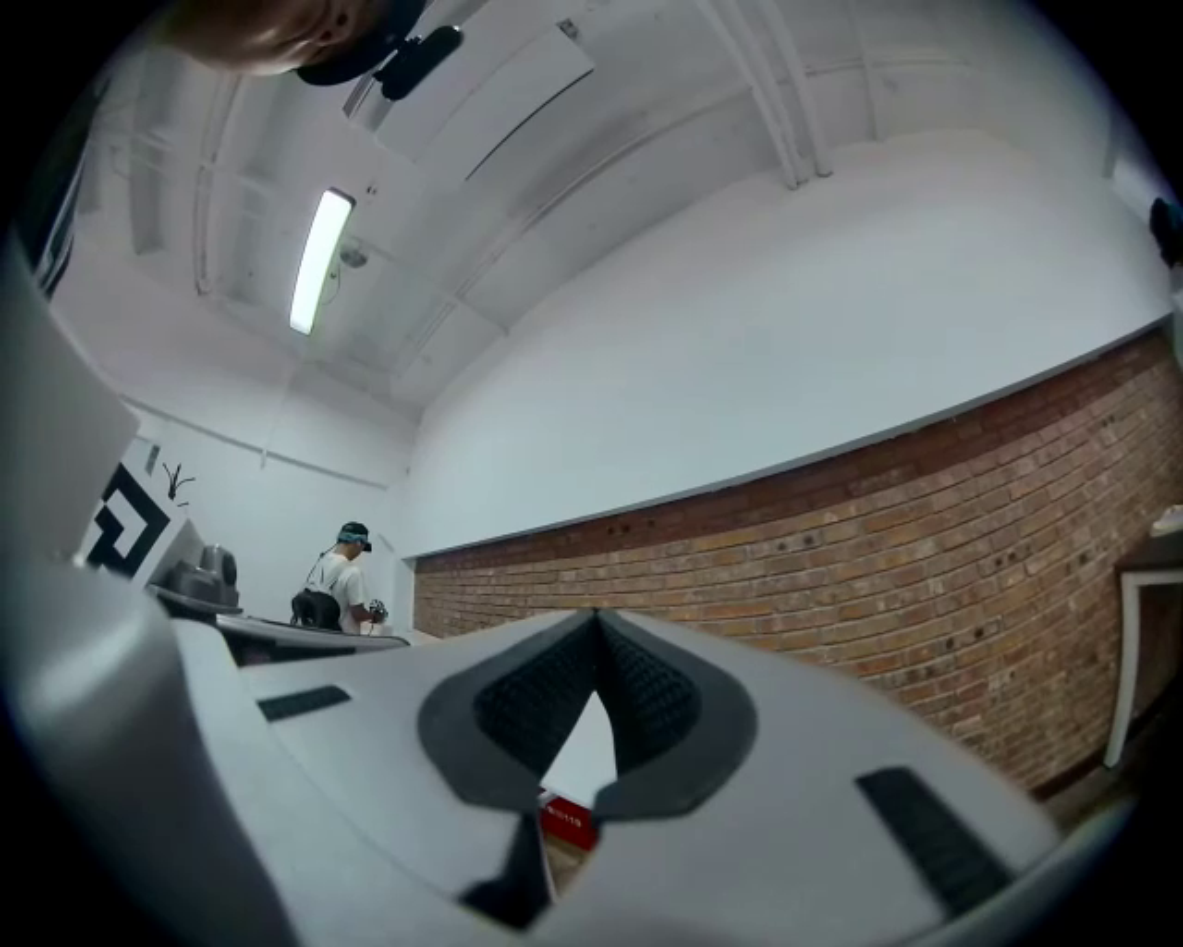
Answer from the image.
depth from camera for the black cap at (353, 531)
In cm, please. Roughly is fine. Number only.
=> 146
